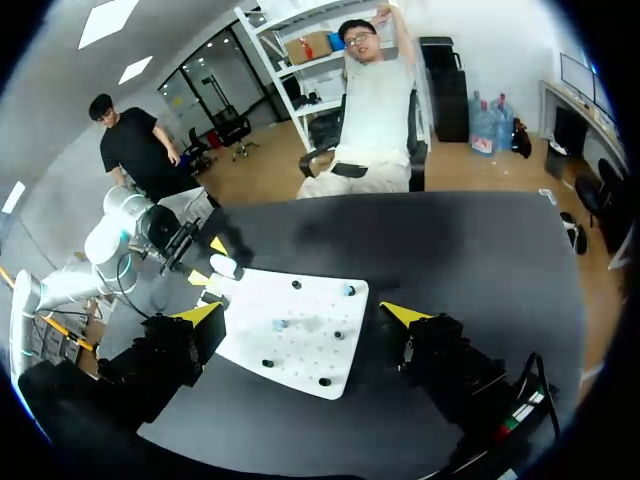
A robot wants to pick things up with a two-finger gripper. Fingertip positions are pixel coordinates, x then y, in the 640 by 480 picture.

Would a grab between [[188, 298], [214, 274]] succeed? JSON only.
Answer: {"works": false, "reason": "misses"}

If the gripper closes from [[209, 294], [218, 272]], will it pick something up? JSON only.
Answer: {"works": false, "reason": "misses"}

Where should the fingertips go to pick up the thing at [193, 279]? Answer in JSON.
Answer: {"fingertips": [[193, 290], [204, 270]]}

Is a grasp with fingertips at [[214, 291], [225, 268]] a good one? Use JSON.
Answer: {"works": false, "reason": "finger_hits_object"}

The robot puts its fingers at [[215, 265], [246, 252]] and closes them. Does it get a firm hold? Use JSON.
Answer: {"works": false, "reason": "slips"}

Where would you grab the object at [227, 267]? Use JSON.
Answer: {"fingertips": [[218, 280], [237, 257]]}

